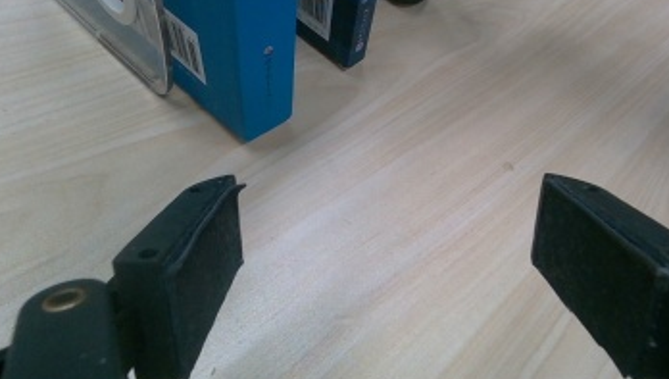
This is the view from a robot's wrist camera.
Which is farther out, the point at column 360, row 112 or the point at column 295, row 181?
point at column 360, row 112

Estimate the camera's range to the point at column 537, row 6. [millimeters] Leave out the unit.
327

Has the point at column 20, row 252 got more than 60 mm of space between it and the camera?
yes

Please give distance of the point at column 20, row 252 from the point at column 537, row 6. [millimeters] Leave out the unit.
370

